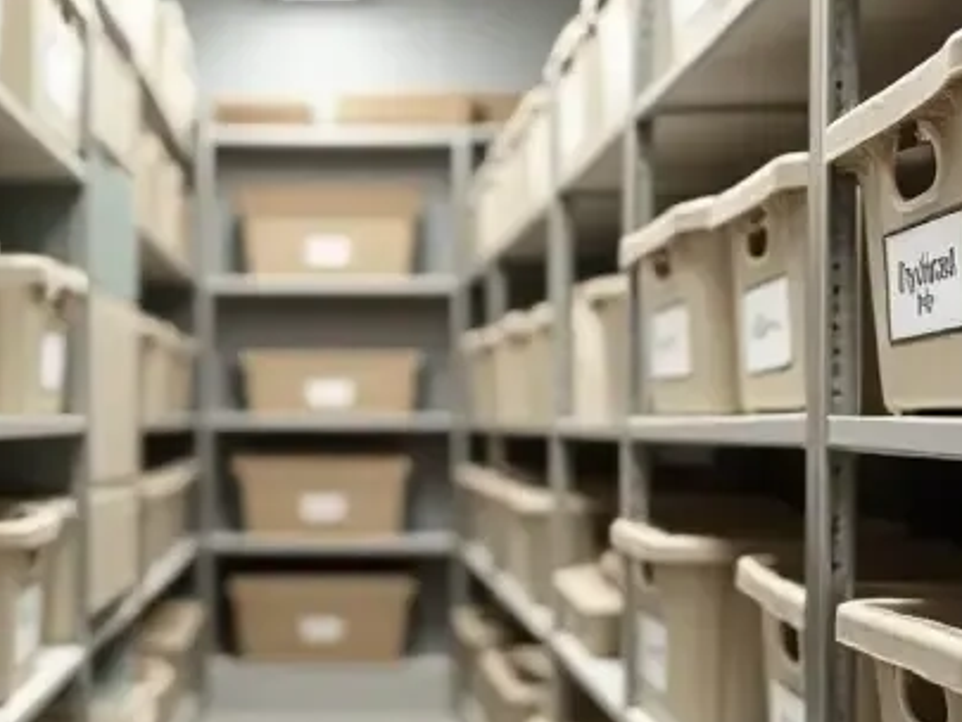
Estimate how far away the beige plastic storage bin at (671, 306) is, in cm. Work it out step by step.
Edges: (670, 207), (691, 416)
Real size ≈ 26.0 cm
Apparent size = sqrt((691 - 670)^2 + (416 - 207)^2) = 210 px
Focal length ≈ 1630 px
Distance = focal length * real size / apparent size = 1630 * 26.0 / 210 = 201.8 cm
